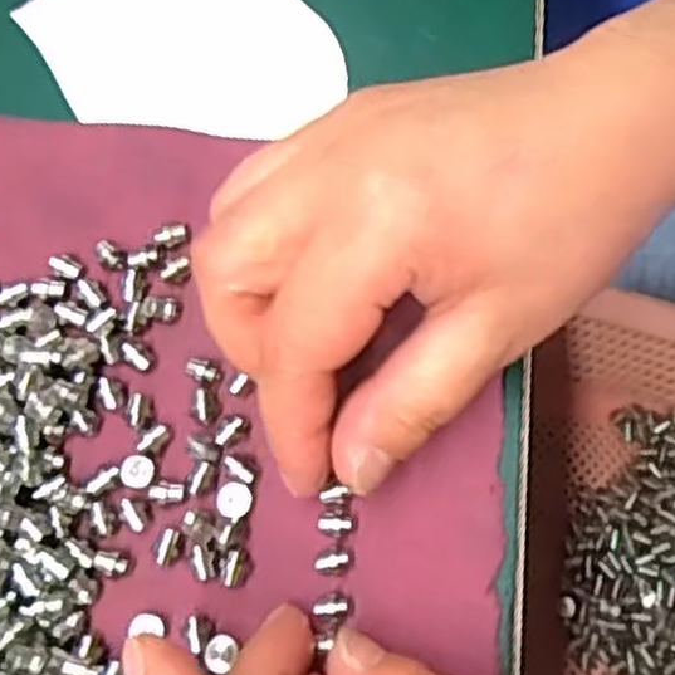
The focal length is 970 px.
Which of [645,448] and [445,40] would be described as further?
[645,448]

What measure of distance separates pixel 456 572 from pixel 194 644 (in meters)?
0.066

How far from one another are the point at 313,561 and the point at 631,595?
20.9cm

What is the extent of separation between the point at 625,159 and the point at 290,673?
0.458 ft

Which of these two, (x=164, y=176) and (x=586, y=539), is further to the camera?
(x=586, y=539)

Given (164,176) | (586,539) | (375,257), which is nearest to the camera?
(375,257)

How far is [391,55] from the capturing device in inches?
11.33

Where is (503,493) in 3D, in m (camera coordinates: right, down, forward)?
(0.043, 0.040, 0.254)

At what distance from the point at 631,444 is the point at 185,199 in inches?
9.92

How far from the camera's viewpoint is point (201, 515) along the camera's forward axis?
10.12 inches

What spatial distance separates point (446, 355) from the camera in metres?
0.226

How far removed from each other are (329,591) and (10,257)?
0.128 metres

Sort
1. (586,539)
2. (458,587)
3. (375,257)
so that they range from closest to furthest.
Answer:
(375,257) → (458,587) → (586,539)

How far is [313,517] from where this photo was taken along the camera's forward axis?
25.5 cm

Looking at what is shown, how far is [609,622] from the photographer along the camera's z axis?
409mm

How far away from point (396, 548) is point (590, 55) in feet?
0.438

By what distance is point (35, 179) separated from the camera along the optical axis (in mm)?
284

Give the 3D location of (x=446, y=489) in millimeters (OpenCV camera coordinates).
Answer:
(29, 39, 255)

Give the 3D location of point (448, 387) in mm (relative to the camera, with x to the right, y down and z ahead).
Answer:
(26, 12, 228)

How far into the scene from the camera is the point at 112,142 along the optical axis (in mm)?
281

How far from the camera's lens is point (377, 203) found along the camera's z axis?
0.666 ft

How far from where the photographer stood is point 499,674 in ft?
0.806

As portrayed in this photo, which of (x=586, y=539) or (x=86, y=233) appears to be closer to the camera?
(x=86, y=233)
